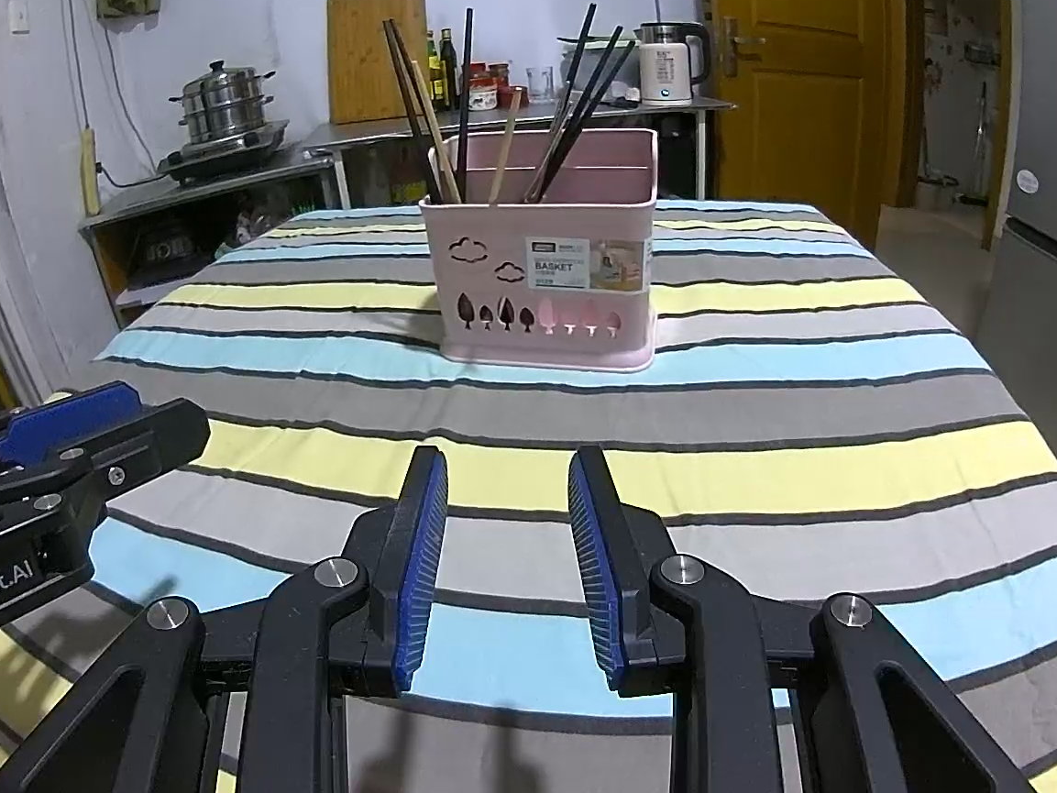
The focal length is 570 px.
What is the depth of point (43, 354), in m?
1.041
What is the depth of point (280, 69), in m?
1.567
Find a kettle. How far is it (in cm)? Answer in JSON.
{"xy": [667, 77], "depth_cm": 138.0}
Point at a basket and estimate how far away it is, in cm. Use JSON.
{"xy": [545, 284], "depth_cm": 34.7}
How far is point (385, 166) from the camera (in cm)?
161.4
